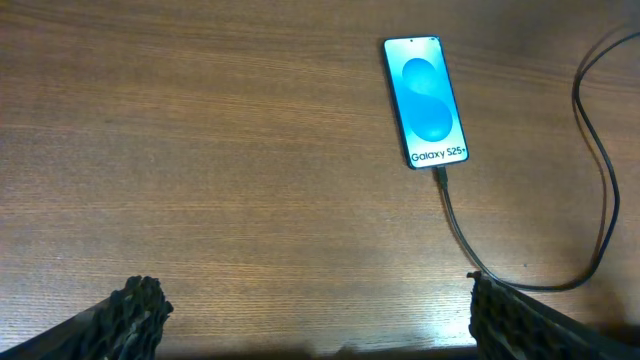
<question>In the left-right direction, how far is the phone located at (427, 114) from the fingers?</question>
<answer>12.3 cm right</answer>
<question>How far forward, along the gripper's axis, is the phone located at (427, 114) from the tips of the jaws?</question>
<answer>29.8 cm</answer>
